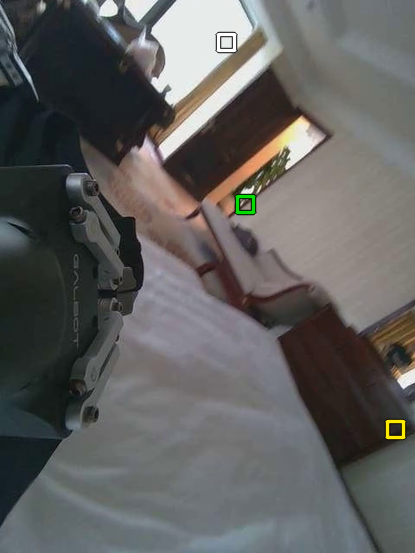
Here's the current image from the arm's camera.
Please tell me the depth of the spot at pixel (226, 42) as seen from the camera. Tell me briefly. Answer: Depth: 15.7 feet.
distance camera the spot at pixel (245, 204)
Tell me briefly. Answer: It's 15.4 feet away.
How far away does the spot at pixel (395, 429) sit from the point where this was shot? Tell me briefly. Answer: About 7.8 feet from the camera.
